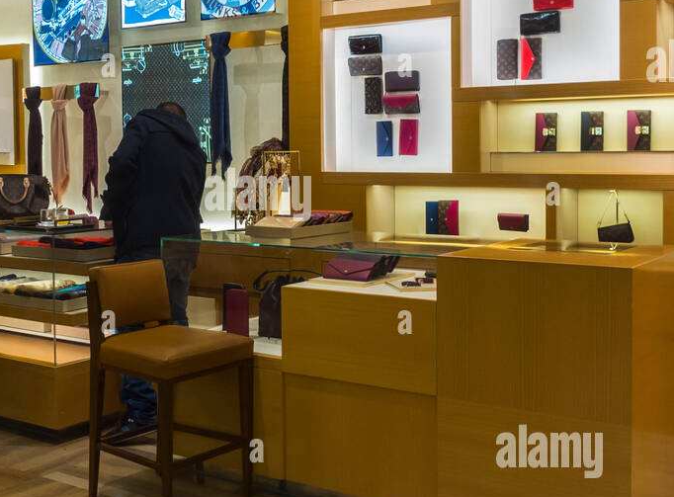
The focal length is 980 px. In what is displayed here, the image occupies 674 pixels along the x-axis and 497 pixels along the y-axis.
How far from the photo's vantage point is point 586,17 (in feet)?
16.7

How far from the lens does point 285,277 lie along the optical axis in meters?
3.63

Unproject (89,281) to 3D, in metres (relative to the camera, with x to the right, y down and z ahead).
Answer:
(-0.91, 0.12, 3.54)

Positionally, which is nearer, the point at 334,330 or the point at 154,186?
the point at 334,330

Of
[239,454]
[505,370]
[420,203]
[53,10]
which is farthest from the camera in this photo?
[53,10]

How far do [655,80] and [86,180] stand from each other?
4.13 metres

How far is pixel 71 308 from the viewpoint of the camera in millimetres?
4414

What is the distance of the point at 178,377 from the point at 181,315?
63cm

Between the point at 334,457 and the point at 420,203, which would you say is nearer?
the point at 334,457

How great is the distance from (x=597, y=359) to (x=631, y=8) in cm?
237

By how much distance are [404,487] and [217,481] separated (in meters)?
0.88

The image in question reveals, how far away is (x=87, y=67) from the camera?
7.19m

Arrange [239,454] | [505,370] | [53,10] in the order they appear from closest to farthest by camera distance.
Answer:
[505,370] → [239,454] → [53,10]

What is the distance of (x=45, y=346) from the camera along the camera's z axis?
4.47 m

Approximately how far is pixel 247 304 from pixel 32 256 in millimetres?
1392

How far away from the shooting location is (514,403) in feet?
10.3

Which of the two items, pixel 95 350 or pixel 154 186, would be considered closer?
pixel 95 350

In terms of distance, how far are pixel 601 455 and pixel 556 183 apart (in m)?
2.20

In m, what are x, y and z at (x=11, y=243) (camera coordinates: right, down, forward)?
(-1.59, -0.02, 4.66)

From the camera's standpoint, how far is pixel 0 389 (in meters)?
4.58

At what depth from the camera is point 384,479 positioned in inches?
135

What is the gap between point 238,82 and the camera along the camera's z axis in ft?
21.0

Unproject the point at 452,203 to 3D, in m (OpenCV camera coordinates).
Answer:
(0.65, -0.26, 5.62)
